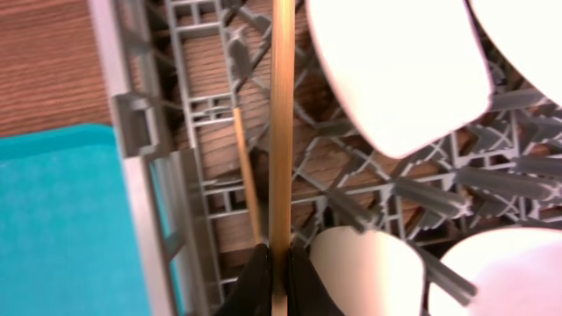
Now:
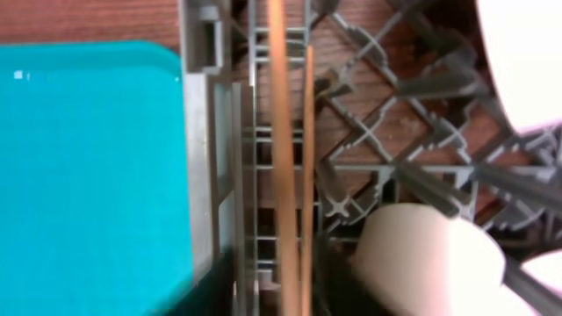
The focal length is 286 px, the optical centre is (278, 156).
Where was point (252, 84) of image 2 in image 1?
[193, 146]
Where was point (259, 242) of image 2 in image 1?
[224, 286]
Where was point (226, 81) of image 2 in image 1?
[164, 153]
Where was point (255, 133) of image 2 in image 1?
[203, 188]
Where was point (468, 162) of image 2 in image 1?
[387, 180]
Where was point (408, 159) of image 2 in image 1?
[338, 186]
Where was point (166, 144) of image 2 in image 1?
[123, 210]
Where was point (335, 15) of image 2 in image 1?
[254, 79]
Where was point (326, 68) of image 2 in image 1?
[255, 121]
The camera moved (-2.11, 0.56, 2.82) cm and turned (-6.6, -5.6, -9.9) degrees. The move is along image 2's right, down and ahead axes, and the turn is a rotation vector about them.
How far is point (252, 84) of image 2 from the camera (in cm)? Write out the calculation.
Same point in image 1: (193, 146)
Lens distortion: small
With the camera's turn undone = (193, 146) rotated by (6.6, 5.6, 9.9) degrees = (227, 101)
Shift in x = 227 - 252 = -25 px
Pixels from centre = 227 - 278 = -51 px
Depth = (focal length * move right - pixels from centre * move ahead) / shift = (286 * (-2.11) - (-51) * 2.82) / (-25) = (-603.46 - (-143.82)) / (-25) = -459.64 / (-25) = 18.4 cm
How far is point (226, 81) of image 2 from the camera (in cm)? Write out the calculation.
Same point in image 1: (164, 153)
Lens distortion: small
With the camera's turn undone = (164, 153) rotated by (6.6, 5.6, 9.9) degrees = (199, 104)
Shift in x = 199 - 226 = -27 px
Pixels from centre = 199 - 278 = -79 px
Depth = (focal length * move right - pixels from centre * move ahead) / shift = (286 * (-2.11) - (-79) * 2.82) / (-27) = (-603.46 - (-222.78)) / (-27) = -380.68 / (-27) = 14.1 cm
